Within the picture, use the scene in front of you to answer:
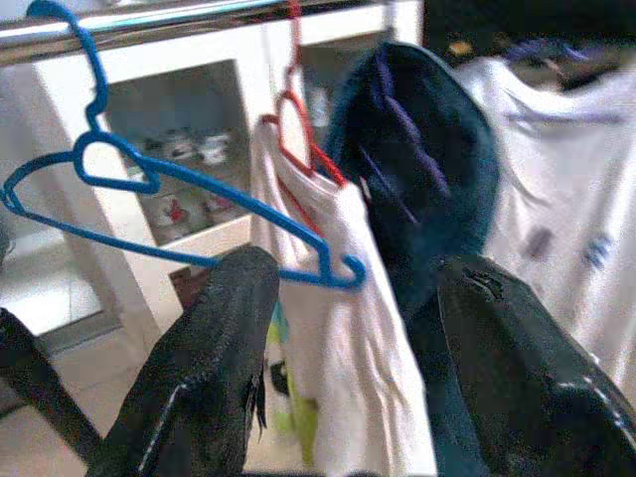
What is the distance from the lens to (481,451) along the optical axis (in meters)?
0.08

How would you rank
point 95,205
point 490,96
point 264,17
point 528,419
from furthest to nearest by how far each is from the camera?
point 95,205 > point 490,96 > point 264,17 > point 528,419

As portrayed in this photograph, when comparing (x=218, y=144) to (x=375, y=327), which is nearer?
(x=375, y=327)

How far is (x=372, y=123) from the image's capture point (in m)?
0.34

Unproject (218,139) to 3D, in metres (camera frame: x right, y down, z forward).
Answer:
(-0.236, -0.226, 0.901)

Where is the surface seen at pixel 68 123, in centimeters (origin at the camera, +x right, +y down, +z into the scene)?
(-41.6, -19.1, 65.0)

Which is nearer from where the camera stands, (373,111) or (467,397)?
(467,397)

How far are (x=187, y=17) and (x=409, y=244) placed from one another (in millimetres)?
208

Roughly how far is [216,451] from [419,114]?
0.28m

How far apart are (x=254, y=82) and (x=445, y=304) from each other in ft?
2.60

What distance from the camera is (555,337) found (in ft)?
0.22

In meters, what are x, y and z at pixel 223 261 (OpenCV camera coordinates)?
(-0.023, 0.005, 0.091)

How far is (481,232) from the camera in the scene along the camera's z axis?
25.6 cm

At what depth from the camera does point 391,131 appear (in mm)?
322

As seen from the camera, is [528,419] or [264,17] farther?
[264,17]

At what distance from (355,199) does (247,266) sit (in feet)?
0.65

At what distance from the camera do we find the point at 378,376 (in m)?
0.26

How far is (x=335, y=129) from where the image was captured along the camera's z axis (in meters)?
0.36

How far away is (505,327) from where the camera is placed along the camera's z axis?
0.07 metres

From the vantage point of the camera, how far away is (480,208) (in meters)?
0.26

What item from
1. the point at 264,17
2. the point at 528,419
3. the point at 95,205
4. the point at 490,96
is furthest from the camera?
the point at 95,205

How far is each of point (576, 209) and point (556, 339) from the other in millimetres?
548
